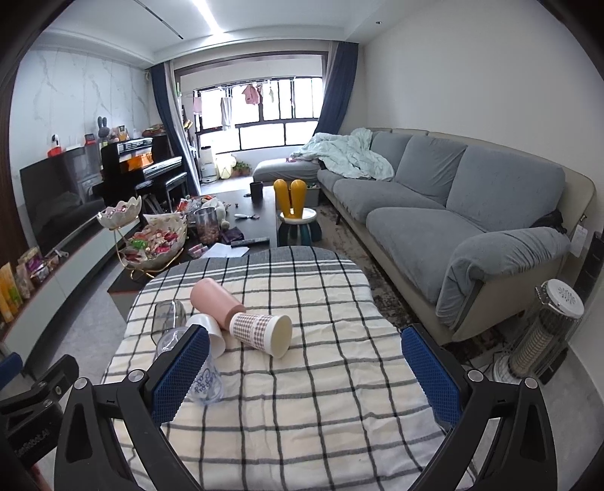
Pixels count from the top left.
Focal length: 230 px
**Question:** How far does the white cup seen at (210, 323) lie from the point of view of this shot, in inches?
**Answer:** 14.3 inches

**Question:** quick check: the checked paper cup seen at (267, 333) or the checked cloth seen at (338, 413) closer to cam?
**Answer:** The checked cloth

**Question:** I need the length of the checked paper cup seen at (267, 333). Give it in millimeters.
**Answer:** 107 millimeters

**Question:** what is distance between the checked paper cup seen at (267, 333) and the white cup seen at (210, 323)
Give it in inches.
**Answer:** 4.2 inches

